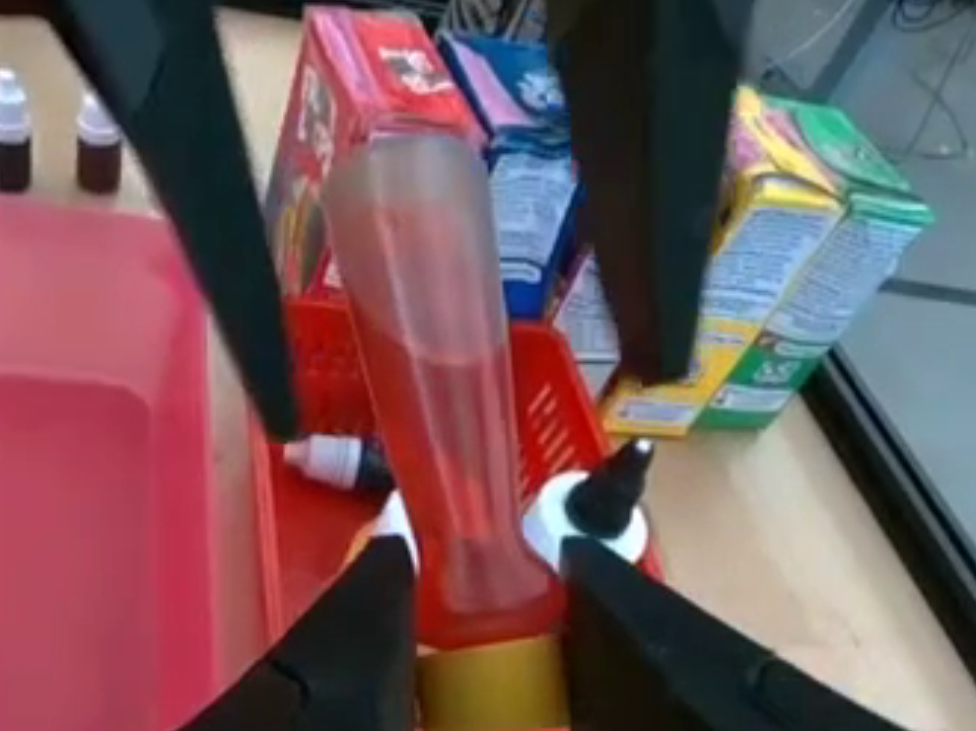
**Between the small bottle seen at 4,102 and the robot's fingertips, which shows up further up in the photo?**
The small bottle seen at 4,102.

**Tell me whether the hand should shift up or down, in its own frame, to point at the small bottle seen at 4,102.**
Up.

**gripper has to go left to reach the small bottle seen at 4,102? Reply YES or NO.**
YES.

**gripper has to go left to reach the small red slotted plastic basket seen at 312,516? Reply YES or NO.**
YES.

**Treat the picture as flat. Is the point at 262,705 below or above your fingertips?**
Below.

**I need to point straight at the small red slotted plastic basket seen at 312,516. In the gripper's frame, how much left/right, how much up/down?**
Left by 36 millimetres / down by 90 millimetres.

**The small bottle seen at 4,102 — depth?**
368 millimetres.

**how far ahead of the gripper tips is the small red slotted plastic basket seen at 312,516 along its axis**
194 millimetres.

